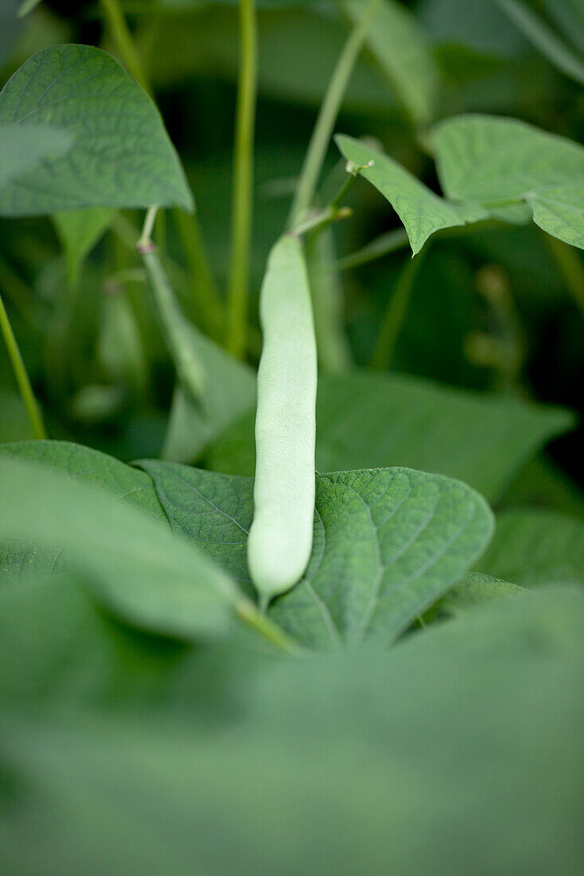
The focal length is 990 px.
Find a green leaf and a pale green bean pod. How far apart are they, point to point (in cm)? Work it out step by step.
Green leaf: at (411, 429), depth ≈ 41.4 cm
Pale green bean pod: at (284, 426), depth ≈ 28.5 cm
Gap in the image plane ≈ 5.2 cm
Depth gap = 41.4 - 28.5 = 12.9 cm
Total distance = √(gap in the image plane² + depth gap²) = √(5.2² + 12.9²) = 13.9 cm
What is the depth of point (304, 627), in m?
0.263
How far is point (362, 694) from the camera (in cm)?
23.0
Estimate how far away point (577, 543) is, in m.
0.403
